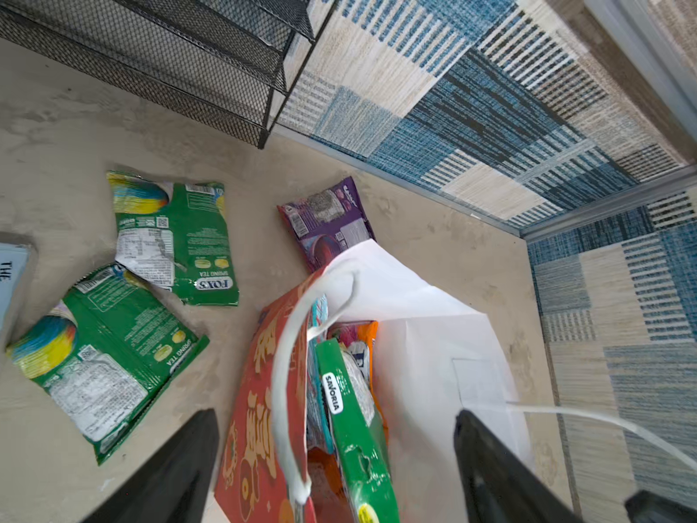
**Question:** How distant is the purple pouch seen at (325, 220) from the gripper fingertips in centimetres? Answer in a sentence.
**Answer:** From the fingertips, the distance to the purple pouch seen at (325, 220) comes to 39.9cm.

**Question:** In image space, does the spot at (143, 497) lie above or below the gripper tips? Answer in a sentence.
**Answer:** The spot at (143, 497) appears below the gripper tips in the photo.

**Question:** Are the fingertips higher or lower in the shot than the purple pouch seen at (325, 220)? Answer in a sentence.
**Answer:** The fingertips are lower in the shot.

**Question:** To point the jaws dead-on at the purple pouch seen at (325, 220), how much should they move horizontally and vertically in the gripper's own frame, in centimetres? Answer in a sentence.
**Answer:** The in-plane displacement from the gripper axis to the purple pouch seen at (325, 220) amounts to 0.8cm left and 7.8cm down.

